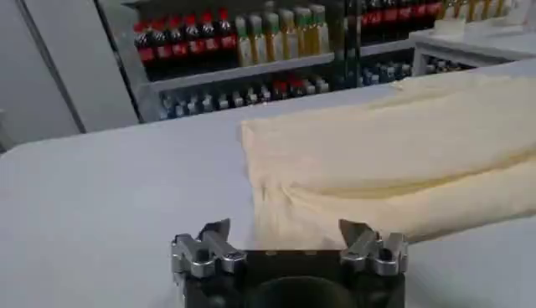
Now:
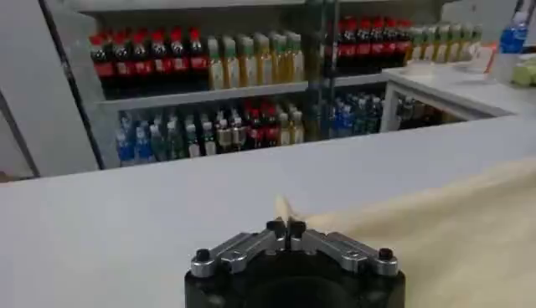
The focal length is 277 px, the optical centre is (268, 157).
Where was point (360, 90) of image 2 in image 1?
[389, 59]
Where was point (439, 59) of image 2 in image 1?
[475, 17]
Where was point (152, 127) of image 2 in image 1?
[189, 105]
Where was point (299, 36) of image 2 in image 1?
[323, 7]
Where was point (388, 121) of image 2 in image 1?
hidden
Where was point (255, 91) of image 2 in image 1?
[282, 66]
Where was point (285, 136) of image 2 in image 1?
hidden
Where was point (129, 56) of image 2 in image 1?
[167, 40]
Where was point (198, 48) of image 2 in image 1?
[227, 27]
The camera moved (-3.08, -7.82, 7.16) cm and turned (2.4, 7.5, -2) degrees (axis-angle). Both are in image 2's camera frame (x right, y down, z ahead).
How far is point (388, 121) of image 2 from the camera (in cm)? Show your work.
In image 1: hidden, so can't triangulate
Depth by eye ≈ 122.8 cm
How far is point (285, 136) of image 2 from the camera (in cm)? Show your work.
In image 1: hidden, so can't triangulate
Depth by eye ≈ 134.0 cm
